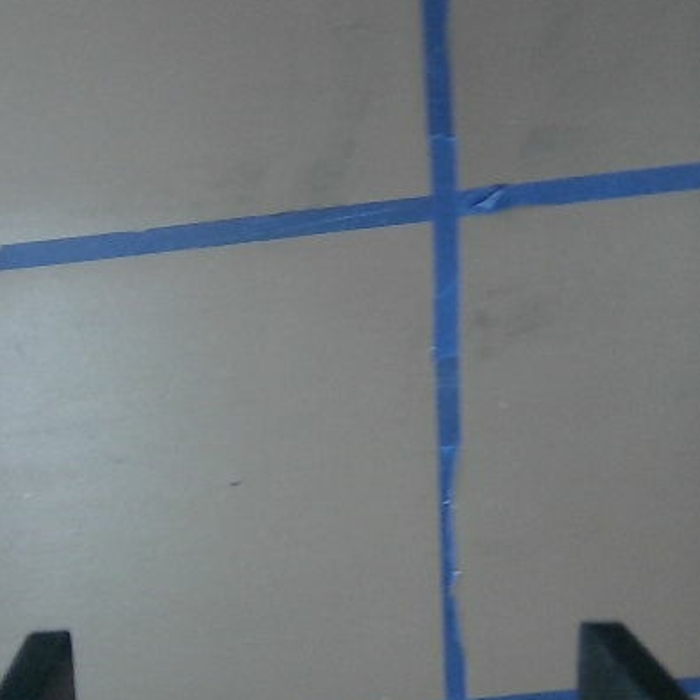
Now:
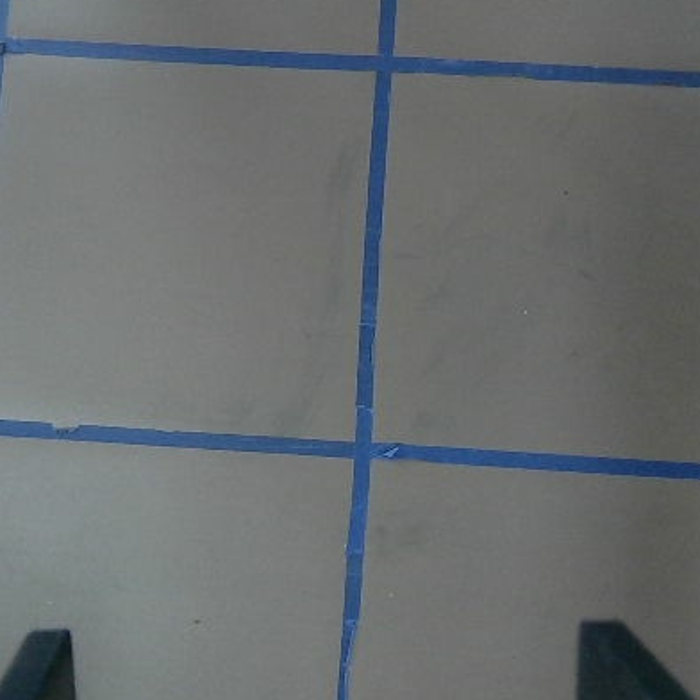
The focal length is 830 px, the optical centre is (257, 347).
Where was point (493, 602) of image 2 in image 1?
[654, 389]
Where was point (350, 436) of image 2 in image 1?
[424, 187]
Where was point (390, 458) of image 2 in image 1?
[488, 209]
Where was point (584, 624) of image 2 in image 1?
out of view
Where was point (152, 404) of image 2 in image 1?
[105, 192]
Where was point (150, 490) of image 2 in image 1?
[132, 321]
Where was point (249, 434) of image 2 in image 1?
[264, 213]
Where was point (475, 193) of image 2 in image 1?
out of view
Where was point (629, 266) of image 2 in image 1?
out of view
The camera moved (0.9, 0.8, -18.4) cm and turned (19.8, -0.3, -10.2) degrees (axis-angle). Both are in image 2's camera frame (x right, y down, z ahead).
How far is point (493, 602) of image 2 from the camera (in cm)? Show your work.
Match in image 1: (654, 389)
Lens distortion: small
With the camera's turn undone = (654, 389) rotated by (-19.8, 0.3, 10.2) degrees = (657, 774)
Shift in y = 774 - 602 = 172 px
Pixels from centre = 774 - 347 = 427 px
Depth = (focal length * move down - pixels from centre * move ahead) / shift = (830 * 0.8 - 427 * (-18.4)) / 172 = (664 - (-7856.8)) / 172 = 8520.8 / 172 = 49.5 cm
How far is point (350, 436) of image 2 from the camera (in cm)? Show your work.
Match in image 1: (424, 187)
Lens distortion: small
With the camera's turn undone = (424, 187) rotated by (-19.8, 0.3, 10.2) degrees = (429, 508)
Shift in x = 429 - 350 = 79 px
Pixels from centre = 429 - 257 = 172 px
Depth = (focal length * move right - pixels from centre * move ahead) / shift = (830 * 0.9 - 172 * (-18.4)) / 79 = (747 - (-3164.8)) / 79 = 3911.8 / 79 = 49.5 cm
